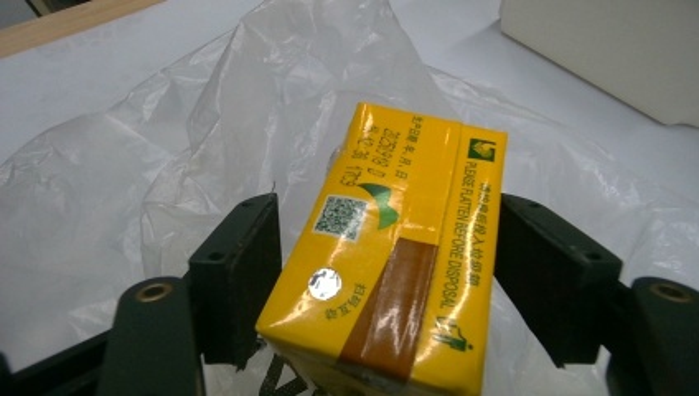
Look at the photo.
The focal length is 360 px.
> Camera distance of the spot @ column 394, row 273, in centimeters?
6.8 cm
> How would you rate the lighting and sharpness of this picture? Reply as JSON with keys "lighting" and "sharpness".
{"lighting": "somewhat dim, with glare on shiny surfaces", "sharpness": "slightly soft"}
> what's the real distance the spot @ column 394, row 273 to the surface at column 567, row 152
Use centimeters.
20.2 cm
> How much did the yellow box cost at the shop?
Can't tell from the photo.
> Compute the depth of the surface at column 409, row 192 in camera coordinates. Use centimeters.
7.9 cm
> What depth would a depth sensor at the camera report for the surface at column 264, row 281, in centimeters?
8.3 cm
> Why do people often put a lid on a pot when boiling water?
To trap heat so it boils faster.
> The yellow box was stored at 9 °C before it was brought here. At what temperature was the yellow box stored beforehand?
It was stored at 9 °C.
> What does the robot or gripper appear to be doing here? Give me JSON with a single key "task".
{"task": "grasping or holding a small box above a plastic bag"}
